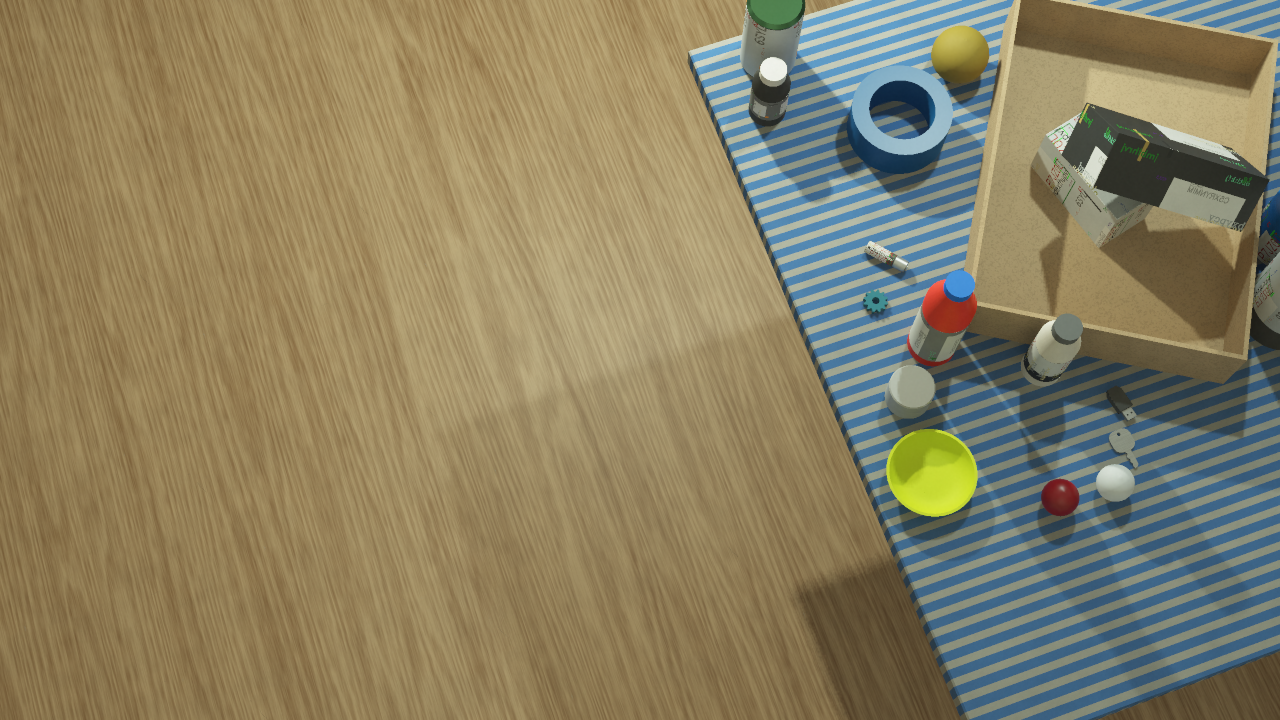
1. Need depth of the cylinder seen at (910,391) from the camera. Report lengths in m. Reply in plain English.
It's about 1.80 metres away.
2. Between the surface at (316,263) and the gear seen at (875,297), what's closest to the camera? Reply in plain English.
Closer: the gear seen at (875,297)
3. which one closer to camera, the surface at (1053,255) or the surface at (851,483)? Reply in plain English.
The surface at (1053,255).
